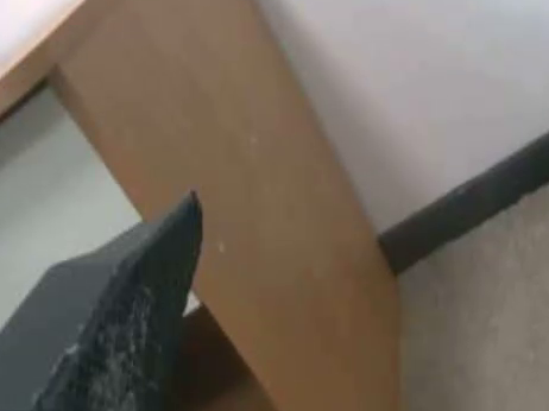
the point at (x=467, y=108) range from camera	27.5 inches
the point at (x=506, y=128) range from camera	27.6 inches
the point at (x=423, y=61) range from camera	26.8 inches
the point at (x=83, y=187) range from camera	16.2 inches
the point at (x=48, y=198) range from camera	16.5 inches
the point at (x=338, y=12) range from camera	26.5 inches
